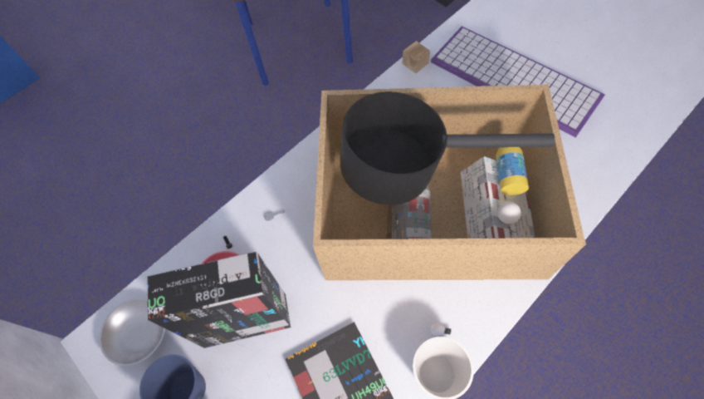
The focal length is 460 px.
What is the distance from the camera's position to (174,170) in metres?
1.81

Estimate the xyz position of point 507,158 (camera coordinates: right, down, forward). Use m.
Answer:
(0.268, -0.071, 0.791)

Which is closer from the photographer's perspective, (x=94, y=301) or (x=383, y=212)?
(x=383, y=212)

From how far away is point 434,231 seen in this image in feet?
2.86

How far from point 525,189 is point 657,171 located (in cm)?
122.7

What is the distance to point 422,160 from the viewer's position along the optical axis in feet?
2.71

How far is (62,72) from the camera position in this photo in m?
2.09

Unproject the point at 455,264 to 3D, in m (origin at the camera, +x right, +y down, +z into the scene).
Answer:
(0.170, 0.107, 0.756)

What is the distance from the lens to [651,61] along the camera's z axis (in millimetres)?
1033

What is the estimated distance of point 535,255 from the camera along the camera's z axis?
71.3cm

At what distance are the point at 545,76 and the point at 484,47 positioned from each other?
152mm

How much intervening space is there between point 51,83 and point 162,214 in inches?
36.43

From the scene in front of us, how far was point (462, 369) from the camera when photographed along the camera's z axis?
2.346ft

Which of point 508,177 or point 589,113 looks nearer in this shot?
point 508,177

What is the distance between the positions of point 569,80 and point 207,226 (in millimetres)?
825

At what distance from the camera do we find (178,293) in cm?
61.8

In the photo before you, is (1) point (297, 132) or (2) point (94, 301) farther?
(1) point (297, 132)
